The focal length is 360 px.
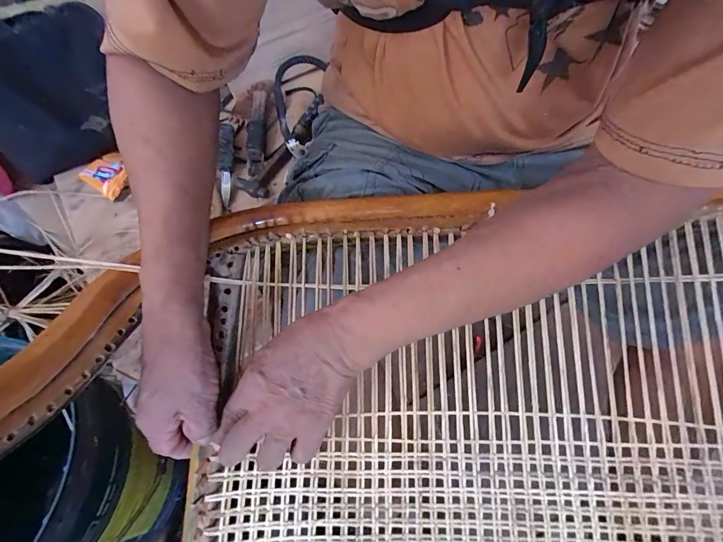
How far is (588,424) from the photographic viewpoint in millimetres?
302

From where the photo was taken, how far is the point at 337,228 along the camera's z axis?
359 millimetres

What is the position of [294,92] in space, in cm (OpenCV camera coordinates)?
(-11.6, -30.5, 61.0)

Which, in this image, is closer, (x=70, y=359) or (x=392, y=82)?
(x=70, y=359)

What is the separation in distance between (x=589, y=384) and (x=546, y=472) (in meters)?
0.083

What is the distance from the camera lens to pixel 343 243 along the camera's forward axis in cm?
35.0

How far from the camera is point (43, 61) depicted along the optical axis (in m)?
0.466

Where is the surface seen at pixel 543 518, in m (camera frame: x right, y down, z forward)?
(0.150, 0.203, 0.292)

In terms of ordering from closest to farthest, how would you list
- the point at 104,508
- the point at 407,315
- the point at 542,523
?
the point at 407,315
the point at 542,523
the point at 104,508

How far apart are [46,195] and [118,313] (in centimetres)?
47.0

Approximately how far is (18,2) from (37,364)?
598 millimetres

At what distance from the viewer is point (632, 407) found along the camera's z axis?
11.85 inches

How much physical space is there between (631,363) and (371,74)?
355mm

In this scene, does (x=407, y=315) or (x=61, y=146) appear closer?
(x=407, y=315)

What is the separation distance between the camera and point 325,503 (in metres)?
0.301

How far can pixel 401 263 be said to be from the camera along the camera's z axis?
1.125ft

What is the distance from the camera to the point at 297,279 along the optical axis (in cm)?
34.3

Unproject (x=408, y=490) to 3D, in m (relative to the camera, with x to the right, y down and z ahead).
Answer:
(0.040, 0.186, 0.302)

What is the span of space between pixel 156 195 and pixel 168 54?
0.318 feet

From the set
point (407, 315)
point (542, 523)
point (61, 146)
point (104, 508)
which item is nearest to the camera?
point (407, 315)

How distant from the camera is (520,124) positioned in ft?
1.037

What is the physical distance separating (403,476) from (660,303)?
27.1 cm

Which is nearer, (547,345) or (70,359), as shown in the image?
(70,359)
